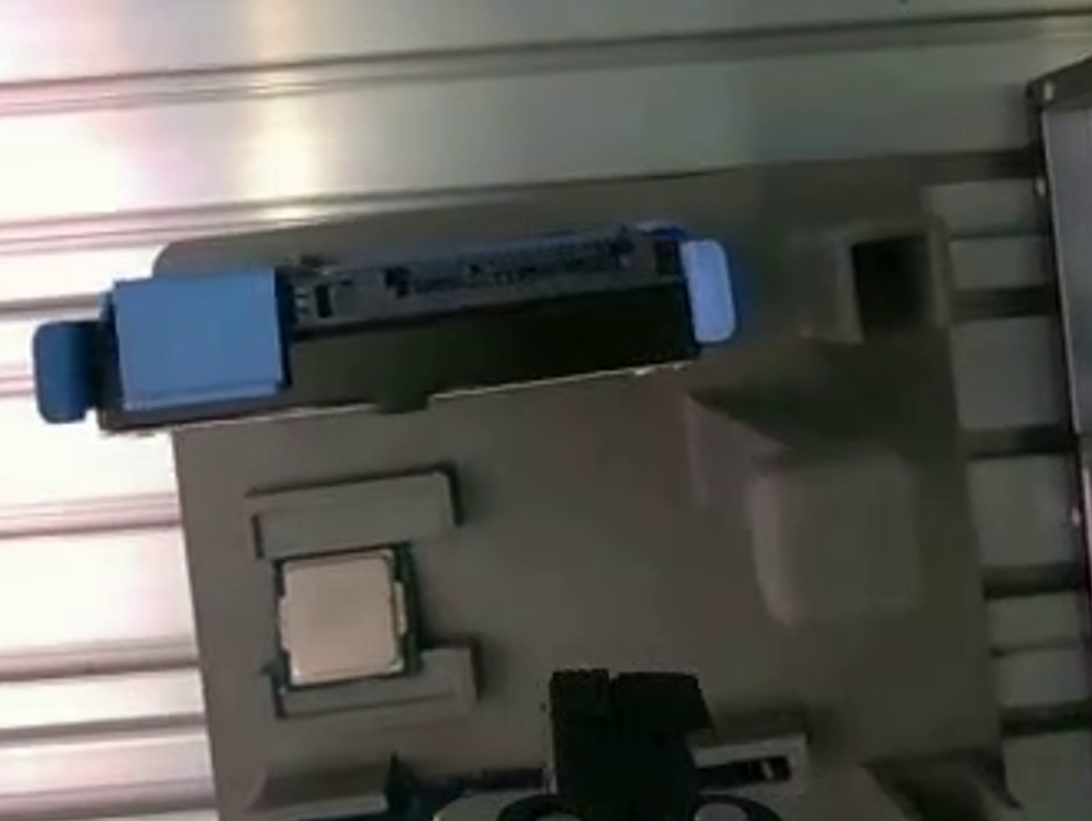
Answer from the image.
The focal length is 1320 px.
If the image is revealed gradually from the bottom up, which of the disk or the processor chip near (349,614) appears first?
The processor chip.
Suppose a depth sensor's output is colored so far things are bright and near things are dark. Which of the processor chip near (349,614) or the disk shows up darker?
The disk.
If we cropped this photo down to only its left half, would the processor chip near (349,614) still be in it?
Yes.
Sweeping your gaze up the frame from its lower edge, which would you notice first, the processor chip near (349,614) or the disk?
The processor chip.
